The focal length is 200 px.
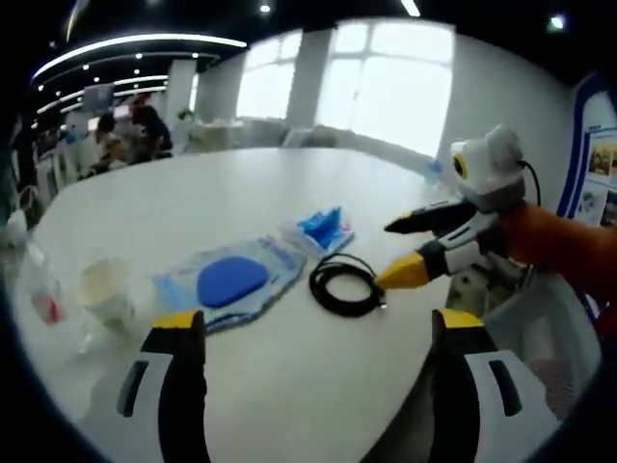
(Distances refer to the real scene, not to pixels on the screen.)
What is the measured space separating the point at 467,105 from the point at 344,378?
245.1 centimetres

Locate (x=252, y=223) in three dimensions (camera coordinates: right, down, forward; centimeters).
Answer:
(-13.6, -0.7, 41.6)

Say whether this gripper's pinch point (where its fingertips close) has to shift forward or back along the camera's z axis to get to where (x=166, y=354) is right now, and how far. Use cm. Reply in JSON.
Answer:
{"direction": "back", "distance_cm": 6.9}

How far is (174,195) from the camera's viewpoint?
46.2 centimetres

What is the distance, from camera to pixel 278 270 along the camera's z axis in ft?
0.984

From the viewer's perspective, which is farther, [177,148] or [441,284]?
[177,148]

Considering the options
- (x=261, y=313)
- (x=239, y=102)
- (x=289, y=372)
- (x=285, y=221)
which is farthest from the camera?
(x=239, y=102)

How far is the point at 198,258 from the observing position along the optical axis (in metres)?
0.273

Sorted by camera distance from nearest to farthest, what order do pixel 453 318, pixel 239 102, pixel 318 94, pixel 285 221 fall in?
pixel 453 318, pixel 285 221, pixel 318 94, pixel 239 102

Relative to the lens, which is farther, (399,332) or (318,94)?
(318,94)

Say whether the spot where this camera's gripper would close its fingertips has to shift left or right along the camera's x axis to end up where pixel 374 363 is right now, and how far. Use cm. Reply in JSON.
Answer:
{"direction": "right", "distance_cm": 7.0}

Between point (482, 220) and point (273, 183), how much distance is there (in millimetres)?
606

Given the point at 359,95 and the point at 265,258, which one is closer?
the point at 265,258

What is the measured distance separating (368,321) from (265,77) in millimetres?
4189

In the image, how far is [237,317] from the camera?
8.34 inches

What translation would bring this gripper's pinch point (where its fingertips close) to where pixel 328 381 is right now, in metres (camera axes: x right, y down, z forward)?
(0.014, 0.111, 0.044)

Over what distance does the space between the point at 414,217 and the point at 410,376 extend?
0.634 feet

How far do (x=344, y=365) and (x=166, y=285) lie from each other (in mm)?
238

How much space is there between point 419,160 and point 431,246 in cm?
225.9

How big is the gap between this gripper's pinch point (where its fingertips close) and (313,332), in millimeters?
126

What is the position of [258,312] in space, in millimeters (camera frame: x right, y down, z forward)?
(-72, 107, 232)

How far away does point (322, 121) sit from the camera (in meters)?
2.668

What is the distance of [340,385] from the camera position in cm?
16.6

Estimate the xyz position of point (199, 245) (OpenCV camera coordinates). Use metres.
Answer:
(-0.208, 0.034, 0.319)

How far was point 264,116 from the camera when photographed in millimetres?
3319

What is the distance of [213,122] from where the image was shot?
277.4 cm

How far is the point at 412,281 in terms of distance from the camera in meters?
0.151
